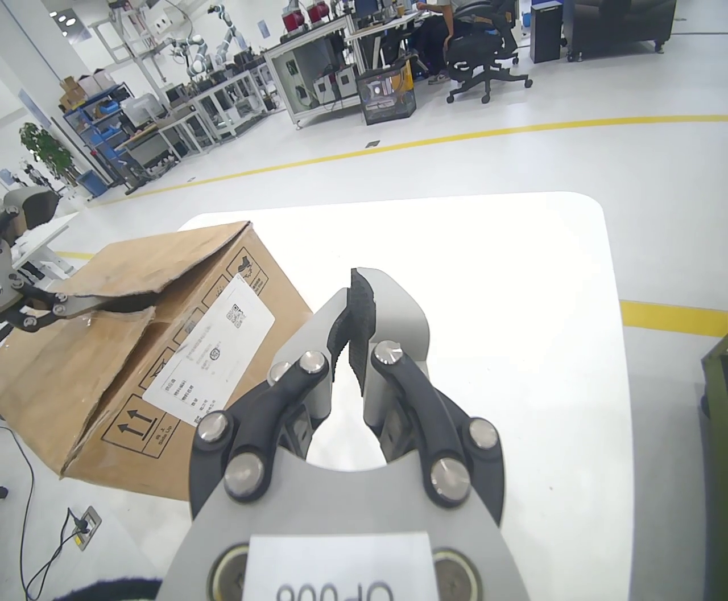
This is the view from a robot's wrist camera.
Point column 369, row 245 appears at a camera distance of 0.45 m.
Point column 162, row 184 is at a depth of 3.86 m.
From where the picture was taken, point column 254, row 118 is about 4.57 m away.
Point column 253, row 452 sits 0.06 m from the camera.
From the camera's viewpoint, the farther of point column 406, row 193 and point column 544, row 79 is point column 544, row 79.
